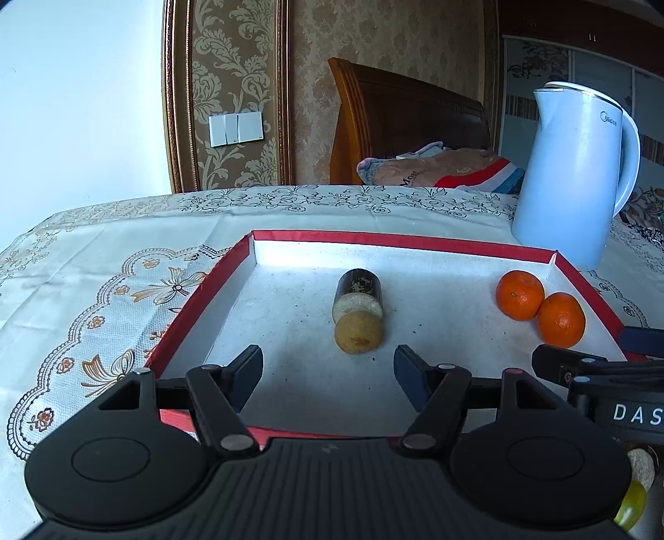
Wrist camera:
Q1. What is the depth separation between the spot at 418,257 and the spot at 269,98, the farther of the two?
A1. The spot at 269,98 is farther by 56.4 centimeters.

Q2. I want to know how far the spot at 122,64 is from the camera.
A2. Around 51.8 centimeters.

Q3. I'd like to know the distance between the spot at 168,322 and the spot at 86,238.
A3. About 30.2 centimeters.

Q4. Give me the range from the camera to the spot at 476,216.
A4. About 44.0 centimeters from the camera.

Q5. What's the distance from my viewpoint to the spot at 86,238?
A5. Looks like 37.1 centimeters.

